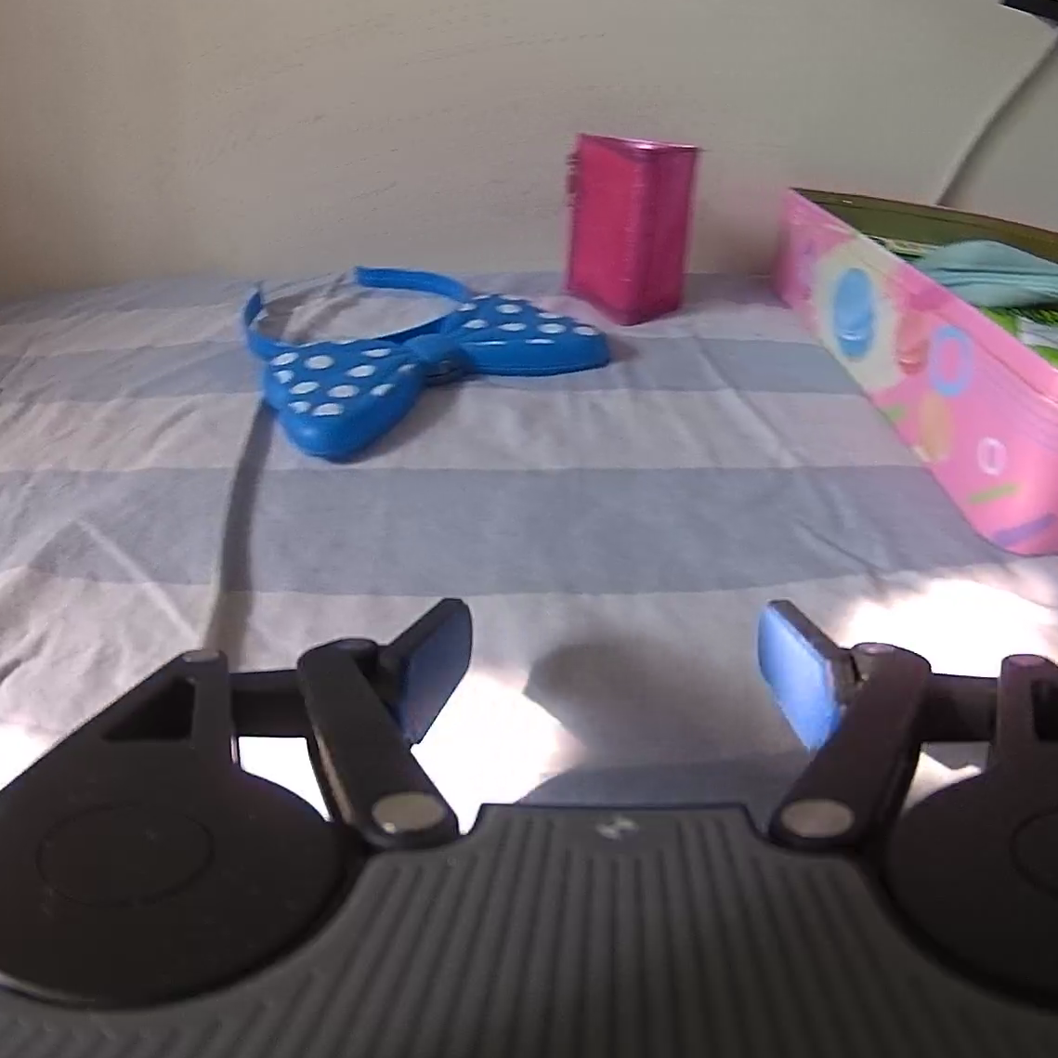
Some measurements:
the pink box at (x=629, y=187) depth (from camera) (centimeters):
33.5
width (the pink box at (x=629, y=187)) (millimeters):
66
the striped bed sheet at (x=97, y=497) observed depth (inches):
8.1
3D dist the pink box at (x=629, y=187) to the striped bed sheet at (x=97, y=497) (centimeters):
28.3
